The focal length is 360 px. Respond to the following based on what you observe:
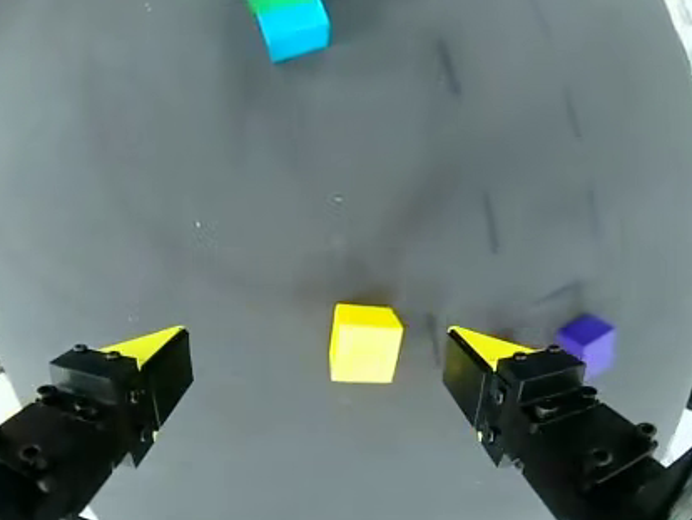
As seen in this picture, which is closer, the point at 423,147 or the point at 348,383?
the point at 423,147

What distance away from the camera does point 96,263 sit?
173mm

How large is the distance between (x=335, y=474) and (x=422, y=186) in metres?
0.20

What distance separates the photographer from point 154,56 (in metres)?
0.15

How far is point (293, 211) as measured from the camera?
17.6 cm

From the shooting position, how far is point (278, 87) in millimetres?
162

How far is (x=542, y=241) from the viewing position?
0.19m

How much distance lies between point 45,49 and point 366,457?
35.3cm

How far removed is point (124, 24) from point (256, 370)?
222mm

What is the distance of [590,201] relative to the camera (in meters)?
0.19

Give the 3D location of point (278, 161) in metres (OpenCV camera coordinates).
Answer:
(-0.034, -0.049, 0.170)

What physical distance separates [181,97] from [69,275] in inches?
5.23

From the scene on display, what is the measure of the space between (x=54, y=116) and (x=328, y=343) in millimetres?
221

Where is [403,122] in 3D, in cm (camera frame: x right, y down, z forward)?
(3.0, -7.0, 17.1)

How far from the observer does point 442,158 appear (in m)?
0.18

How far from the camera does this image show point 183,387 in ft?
0.33

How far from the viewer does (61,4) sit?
0.13 m

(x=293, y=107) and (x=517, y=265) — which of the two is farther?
(x=517, y=265)

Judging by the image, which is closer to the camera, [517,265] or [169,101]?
[169,101]

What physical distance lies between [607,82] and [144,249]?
1.044ft

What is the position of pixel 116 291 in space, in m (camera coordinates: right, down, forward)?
(-0.135, 0.024, 0.178)
